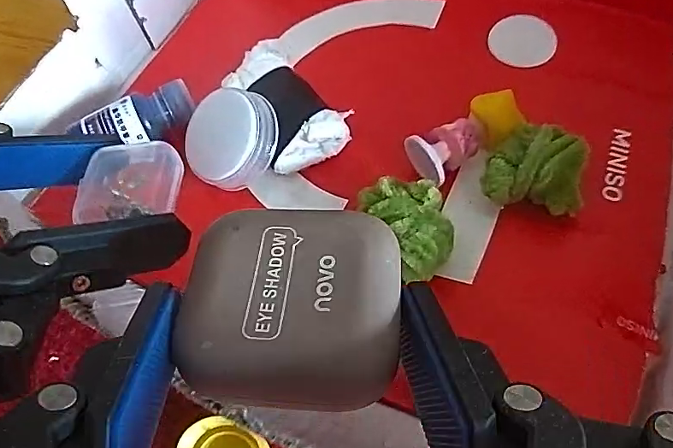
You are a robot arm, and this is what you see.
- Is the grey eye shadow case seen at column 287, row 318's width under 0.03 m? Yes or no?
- no
